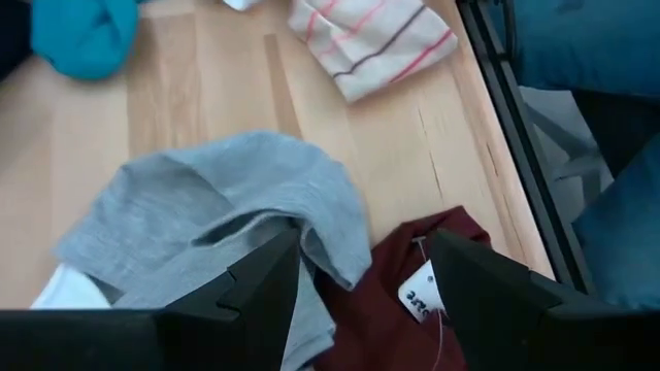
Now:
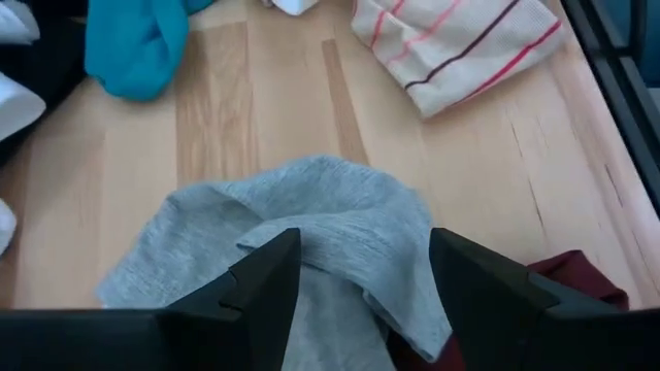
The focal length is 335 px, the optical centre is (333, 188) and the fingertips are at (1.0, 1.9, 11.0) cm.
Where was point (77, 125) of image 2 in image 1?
[26, 101]
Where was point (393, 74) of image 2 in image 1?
[323, 65]
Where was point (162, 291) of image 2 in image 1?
[117, 249]
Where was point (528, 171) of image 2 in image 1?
[430, 147]
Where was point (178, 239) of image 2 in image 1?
[132, 204]
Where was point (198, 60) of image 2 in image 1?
[148, 46]
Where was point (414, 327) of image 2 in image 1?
[338, 262]
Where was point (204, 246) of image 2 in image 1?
[157, 211]
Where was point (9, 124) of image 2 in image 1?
out of view
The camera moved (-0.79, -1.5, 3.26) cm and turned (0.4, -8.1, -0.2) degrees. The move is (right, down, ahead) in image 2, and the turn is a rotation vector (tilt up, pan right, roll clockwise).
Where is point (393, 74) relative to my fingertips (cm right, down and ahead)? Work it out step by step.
In image 1: (323, 65)
Lens distortion: small
Corrected for the turn = (323, 65) rotated by (-0.4, 8.1, 0.2) degrees = (371, 67)
Parallax in x = 371 − 393 = -22 px
Pixels from centre = 371 − 333 = 38 px
Depth = (focal length × move right − pixels from centre × move ahead) ÷ parallax = (335 × (-0.79) − 38 × 3.26) ÷ (-22) = (-264.65 − 123.88) ÷ (-22) = -388.53 ÷ (-22) = 17.7 cm
Right of the camera = (x − centre x) × depth ÷ focal length = (393 − 333) × 17.7 ÷ 335 = 3.2 cm
Down from the camera = (y − centre y) × depth ÷ focal length = (74 − 188) × 17.7 ÷ 335 = -6.0 cm
Offset = (right, down, depth) − fingertips = (3.2, -6.0, 17.7) − (1.0, 1.9, 11.0) = (2.2, -7.9, 6.7) cm
If I closed now, would that point be between the fingertips? no
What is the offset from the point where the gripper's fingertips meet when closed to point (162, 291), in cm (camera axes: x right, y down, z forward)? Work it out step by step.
In image 1: (117, 249)
Lens distortion: small
Corrected for the turn = (117, 249) rotated by (-0.4, 8.1, 0.2) degrees = (178, 246)
Parallax in y = 246 − 291 = -45 px
Pixels from centre = 246 − 188 = 58 px
Depth = (focal length × move down − pixels from centre × move ahead) ÷ parallax = (335 × (-1.5) − 58 × 3.26) ÷ (-45) = (-502.5 − 189.08) ÷ (-45) = -691.58 ÷ (-45) = 15.4 cm
Right of the camera = (x − centre x) × depth ÷ focal length = (162 − 333) × 15.4 ÷ 335 = -7.9 cm
Down from the camera = (y − centre y) × depth ÷ focal length = (291 − 188) × 15.4 ÷ 335 = 4.7 cm
Offset = (right, down, depth) − fingertips = (-7.9, 4.7, 15.4) − (1.0, 1.9, 11.0) = (-8.9, 2.8, 4.4) cm
If I closed now, would that point be between the fingertips? no
